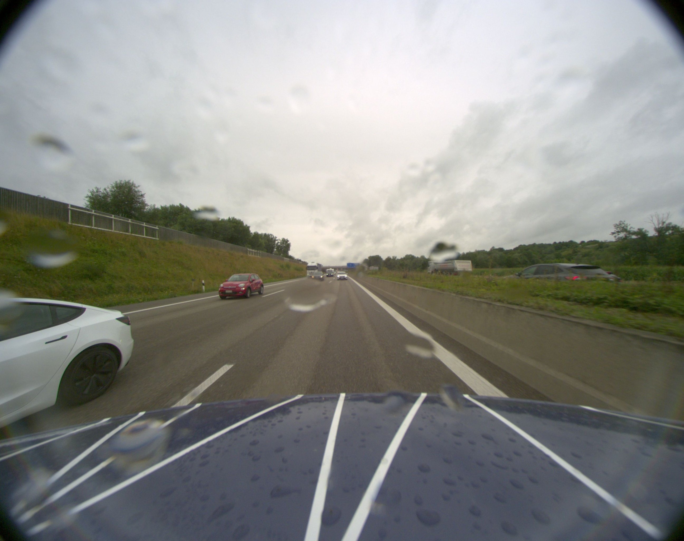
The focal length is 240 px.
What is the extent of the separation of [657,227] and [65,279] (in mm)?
125738

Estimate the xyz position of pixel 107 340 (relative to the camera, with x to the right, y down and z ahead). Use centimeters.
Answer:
(-324, 93, 330)

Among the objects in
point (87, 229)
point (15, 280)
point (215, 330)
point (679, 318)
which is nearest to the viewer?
point (679, 318)

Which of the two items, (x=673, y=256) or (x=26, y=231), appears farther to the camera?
(x=673, y=256)

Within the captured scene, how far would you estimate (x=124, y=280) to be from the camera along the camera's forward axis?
19555 millimetres

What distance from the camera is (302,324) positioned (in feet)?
25.1

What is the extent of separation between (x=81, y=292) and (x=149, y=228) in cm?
1989

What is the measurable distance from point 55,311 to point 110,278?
2097cm

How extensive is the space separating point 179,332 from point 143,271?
2030cm

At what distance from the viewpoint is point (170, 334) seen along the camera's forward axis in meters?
7.08

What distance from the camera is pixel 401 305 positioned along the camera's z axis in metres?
9.71

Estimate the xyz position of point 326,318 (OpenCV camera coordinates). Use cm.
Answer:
(-59, 160, 860)

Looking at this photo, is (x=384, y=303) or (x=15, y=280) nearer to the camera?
(x=384, y=303)

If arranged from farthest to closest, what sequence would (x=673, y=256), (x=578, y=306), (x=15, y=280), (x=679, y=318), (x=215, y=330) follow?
(x=673, y=256) → (x=15, y=280) → (x=215, y=330) → (x=578, y=306) → (x=679, y=318)

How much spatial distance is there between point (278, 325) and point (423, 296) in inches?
184

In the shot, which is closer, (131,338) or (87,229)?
(131,338)

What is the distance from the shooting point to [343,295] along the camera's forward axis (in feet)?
53.2

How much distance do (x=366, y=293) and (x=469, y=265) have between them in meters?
23.2

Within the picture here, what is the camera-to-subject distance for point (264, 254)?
7772 centimetres

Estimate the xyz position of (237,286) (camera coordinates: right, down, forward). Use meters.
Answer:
(-6.53, 0.83, 14.86)

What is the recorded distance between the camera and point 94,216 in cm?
2414

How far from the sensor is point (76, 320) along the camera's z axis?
3127 millimetres

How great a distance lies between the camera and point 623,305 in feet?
12.3
